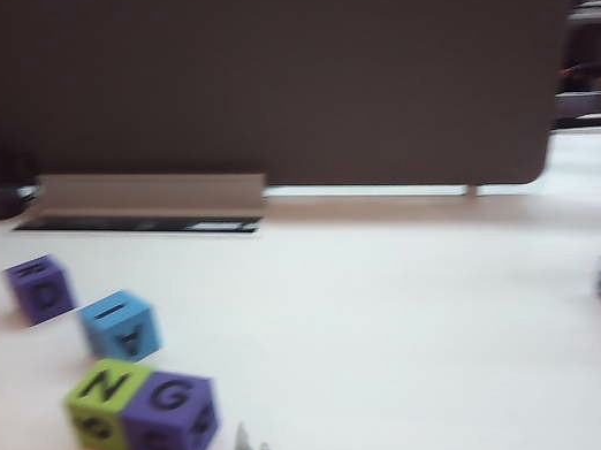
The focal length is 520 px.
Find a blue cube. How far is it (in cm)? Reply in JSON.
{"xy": [119, 323], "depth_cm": 46.9}
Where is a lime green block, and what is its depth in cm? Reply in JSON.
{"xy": [96, 403], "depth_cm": 38.0}
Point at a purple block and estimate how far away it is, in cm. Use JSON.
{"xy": [170, 418], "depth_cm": 36.3}
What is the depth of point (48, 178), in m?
0.84
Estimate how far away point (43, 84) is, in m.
0.79
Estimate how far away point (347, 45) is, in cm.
70.9
